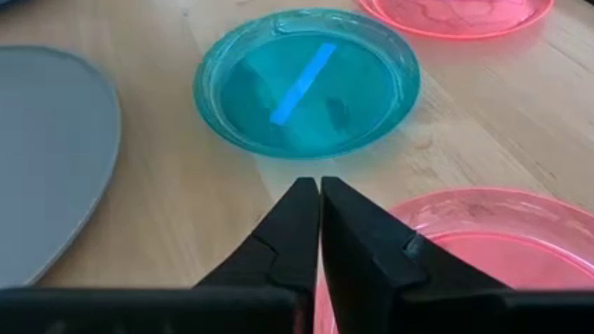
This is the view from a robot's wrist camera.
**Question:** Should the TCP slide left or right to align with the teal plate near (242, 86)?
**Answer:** left

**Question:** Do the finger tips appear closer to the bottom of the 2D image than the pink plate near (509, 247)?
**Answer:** no

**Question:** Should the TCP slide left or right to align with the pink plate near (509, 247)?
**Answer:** right

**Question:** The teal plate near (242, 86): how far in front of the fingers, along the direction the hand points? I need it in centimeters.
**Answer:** 22.7

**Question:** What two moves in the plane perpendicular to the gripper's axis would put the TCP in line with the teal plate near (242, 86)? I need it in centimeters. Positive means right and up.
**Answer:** [-3.2, -4.1]

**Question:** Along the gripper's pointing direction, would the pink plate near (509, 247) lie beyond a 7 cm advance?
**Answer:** yes

